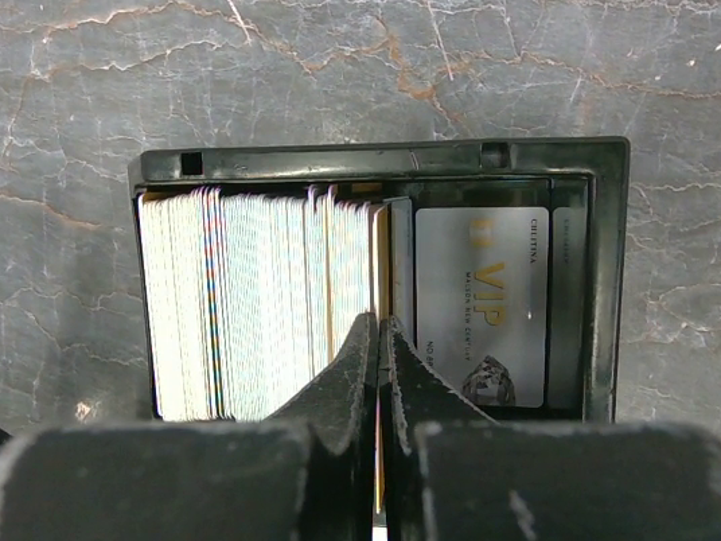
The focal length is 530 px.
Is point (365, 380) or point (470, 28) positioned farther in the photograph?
point (470, 28)

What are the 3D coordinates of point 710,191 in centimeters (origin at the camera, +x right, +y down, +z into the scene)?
(13.8, -3.1, 20.0)

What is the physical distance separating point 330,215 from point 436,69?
8.8 cm

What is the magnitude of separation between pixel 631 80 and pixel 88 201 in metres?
0.25

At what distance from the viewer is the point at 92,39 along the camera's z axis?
246 mm

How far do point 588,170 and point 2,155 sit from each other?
0.892ft

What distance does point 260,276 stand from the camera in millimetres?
181

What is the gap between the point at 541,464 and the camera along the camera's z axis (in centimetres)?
3.2

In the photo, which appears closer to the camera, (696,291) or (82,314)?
(696,291)

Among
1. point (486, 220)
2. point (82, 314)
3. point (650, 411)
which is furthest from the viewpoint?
point (82, 314)

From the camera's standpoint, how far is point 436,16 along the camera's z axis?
21.1cm

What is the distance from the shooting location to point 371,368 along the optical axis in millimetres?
106

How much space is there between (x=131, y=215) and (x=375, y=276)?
14.6cm

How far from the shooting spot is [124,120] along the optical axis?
249mm

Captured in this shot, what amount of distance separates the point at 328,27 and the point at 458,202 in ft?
0.34

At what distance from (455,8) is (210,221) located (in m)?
0.13

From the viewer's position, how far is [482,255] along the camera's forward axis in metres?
0.18

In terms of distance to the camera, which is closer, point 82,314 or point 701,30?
point 701,30

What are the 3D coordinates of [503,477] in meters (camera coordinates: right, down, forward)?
(0.009, 0.013, 0.032)

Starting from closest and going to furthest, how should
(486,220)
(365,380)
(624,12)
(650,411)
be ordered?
1. (365,380)
2. (486,220)
3. (624,12)
4. (650,411)

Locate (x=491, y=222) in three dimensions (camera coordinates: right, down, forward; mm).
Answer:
(44, -16, 175)

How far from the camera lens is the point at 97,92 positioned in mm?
250

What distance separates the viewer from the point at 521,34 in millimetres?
206
